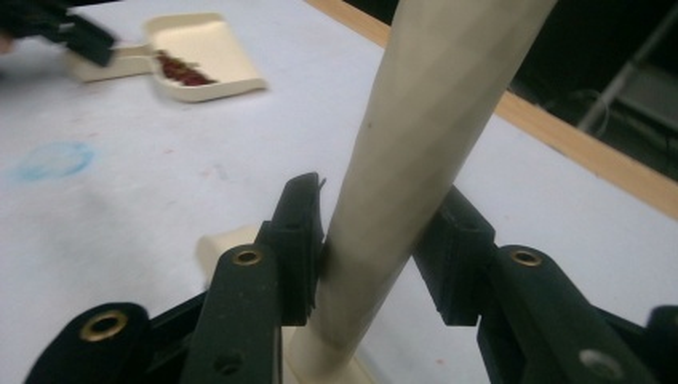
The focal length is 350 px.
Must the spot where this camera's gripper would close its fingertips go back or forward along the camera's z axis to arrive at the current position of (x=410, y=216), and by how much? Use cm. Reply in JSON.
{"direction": "back", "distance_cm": 3.5}

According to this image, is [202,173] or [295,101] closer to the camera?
[202,173]

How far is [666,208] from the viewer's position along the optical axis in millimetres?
344

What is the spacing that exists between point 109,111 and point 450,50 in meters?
0.366

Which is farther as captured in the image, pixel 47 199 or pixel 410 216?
pixel 47 199

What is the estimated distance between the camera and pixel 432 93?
6.0cm

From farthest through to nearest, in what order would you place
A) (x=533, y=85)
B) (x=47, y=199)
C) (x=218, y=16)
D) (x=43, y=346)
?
(x=533, y=85)
(x=218, y=16)
(x=47, y=199)
(x=43, y=346)

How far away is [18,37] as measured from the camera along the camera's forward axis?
28.7 centimetres

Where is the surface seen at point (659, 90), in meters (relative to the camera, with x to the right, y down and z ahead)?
(1.183, -0.373, 1.273)

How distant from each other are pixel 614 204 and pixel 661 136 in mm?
1687

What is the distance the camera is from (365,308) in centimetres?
9.9

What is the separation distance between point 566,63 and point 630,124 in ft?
1.292

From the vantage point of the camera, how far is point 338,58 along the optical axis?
0.443 m

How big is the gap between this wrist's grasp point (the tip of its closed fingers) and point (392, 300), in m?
0.140

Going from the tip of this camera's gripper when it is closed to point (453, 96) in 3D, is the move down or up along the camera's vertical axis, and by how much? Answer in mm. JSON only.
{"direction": "up", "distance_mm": 23}

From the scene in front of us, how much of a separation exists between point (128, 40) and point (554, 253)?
507mm

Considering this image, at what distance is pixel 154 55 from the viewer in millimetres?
379

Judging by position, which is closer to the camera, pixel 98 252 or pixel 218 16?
pixel 98 252

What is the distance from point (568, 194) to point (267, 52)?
0.369 meters

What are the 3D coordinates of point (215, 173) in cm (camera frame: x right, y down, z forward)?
(-10.3, -1.5, 29.1)

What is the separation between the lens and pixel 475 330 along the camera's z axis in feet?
0.742

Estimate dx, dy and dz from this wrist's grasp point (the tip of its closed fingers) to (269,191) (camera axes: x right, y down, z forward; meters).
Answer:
(-0.065, -0.007, 0.172)

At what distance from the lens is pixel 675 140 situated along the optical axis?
1.491 metres

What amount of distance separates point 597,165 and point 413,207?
40.6 cm

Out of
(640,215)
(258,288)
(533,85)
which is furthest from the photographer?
(533,85)

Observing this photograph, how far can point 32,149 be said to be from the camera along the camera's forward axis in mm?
287

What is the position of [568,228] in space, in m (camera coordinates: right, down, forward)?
(0.194, 0.031, 0.291)
